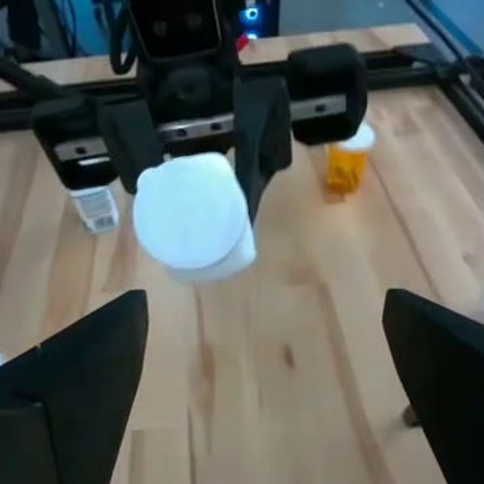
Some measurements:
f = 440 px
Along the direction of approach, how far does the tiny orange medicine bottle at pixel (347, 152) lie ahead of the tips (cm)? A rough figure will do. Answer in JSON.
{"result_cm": 35}
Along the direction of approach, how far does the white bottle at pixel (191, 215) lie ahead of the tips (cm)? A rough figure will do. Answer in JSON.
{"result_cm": 5}
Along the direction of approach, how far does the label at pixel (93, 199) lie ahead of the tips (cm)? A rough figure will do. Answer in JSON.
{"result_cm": 31}
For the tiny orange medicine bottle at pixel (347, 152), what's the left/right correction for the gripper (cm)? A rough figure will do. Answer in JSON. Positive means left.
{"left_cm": -10}
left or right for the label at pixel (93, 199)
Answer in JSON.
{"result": "left"}
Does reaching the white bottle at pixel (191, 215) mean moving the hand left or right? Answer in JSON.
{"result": "left"}
